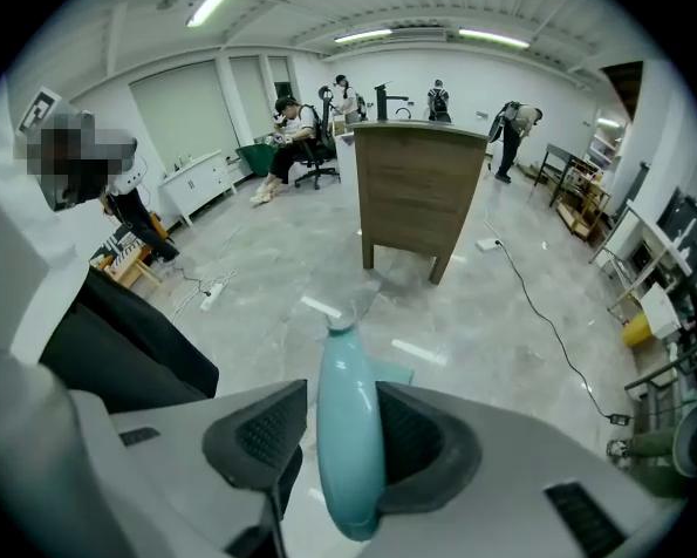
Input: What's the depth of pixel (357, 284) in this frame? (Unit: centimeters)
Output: I'd estimate 101 cm.
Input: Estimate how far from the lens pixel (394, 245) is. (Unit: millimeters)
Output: Depth: 885 mm.
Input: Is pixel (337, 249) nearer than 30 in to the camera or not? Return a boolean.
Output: False
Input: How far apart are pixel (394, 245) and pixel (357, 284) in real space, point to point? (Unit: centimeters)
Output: The distance is about 30 cm.
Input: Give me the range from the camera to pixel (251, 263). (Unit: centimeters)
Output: Roughly 126 cm.
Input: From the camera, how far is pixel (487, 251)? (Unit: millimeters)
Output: That's 1099 mm.
